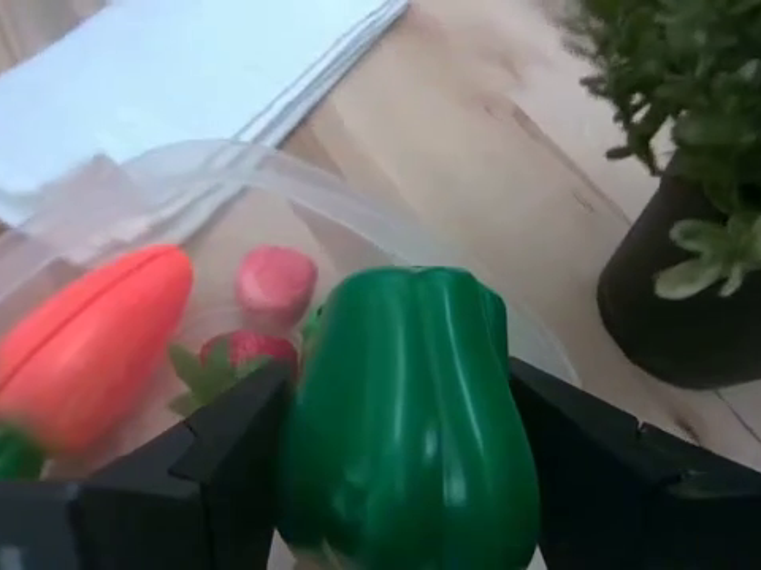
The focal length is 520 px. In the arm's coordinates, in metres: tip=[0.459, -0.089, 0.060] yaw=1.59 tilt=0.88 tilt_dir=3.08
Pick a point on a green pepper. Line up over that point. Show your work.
Green pepper: at (409, 420)
Spot straight below the gripper: (394, 378)
Offset right in the image ≈ -0.003 m
Offset up in the image ≈ -0.018 m
Image right, in the arm's axes = (cos(yaw), sin(yaw)) = (cos(1.59), sin(1.59)) = (-0.019, 1.000)
Image up, in the arm's axes = (-sin(yaw), cos(yaw)) = (-1.000, -0.019)
Move = offset right × image right + offset up × image up = -0.003 × (-0.019, 1.000) + (-0.018) × (-1.000, -0.019) = (0.018, -0.003) m
Target = tip + move = (0.459, -0.089) + (0.018, -0.003) = (0.477, -0.092) m
Length of the move = √(0.018² + (-0.003)²) = 0.018 m
Lined up before the move (within 0.02 m)? 0.018 < 0.02, so yes
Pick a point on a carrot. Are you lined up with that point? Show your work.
Carrot: at (83, 364)
Spot straight below the gripper: (394, 378)
Offset right in the image ≈ -0.078 m
Offset up in the image ≈ 0.012 m
Image right, in the arm's axes = (cos(yaw), sin(yaw)) = (cos(1.59), sin(1.59)) = (-0.019, 1.000)
Image up, in the arm's axes = (-sin(yaw), cos(yaw)) = (-1.000, -0.019)
Move = offset right × image right + offset up × image up = -0.078 × (-0.019, 1.000) + 0.012 × (-1.000, -0.019) = (-0.011, -0.078) m
Target = tip + move = (0.459, -0.089) + (-0.011, -0.078) = (0.448, -0.167) m
Length of the move = √((-0.011)² + (-0.078)²) = 0.079 m
Lined up (within 0.02 m)? 0.079 ≥ 0.02, so no
